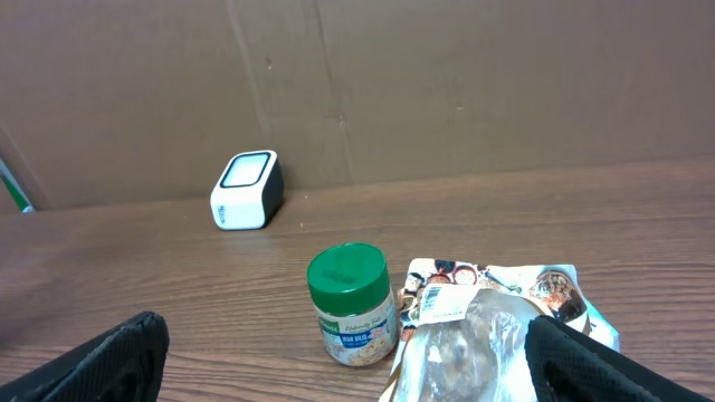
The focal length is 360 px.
- Would the green cap at (349, 278) make it through a 3 inches-wide passage?
- Yes.
